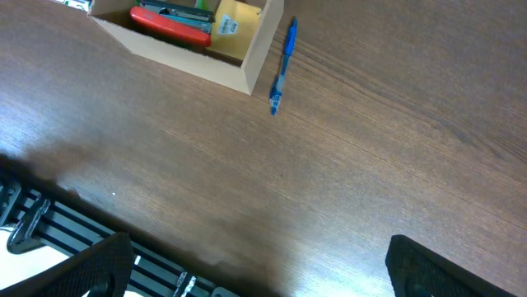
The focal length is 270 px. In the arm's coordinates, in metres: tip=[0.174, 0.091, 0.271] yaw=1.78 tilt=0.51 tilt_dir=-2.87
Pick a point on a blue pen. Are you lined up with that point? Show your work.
Blue pen: at (275, 96)
Where the gripper would land: (268, 188)
Error right in the picture ≈ 0.008 m
Error up in the picture ≈ 0.130 m
Picture right, in the arm's axes = (cos(yaw), sin(yaw)) = (cos(1.78), sin(1.78)) = (-0.208, 0.978)
Picture up, in the arm's axes = (-sin(yaw), cos(yaw)) = (-0.978, -0.208)
Move = error right * picture right + error up * picture up = 0.008 * (-0.208, 0.978) + 0.130 * (-0.978, -0.208) = (-0.129, -0.019) m
New position = tip + move = (0.174, 0.091) + (-0.129, -0.019) = (0.045, 0.072) m
Distance to move = sqrt((-0.129)^2 + (-0.019)^2) = 0.130 m
Lined up (within 0.02 m)? 0.130 >= 0.02, so no
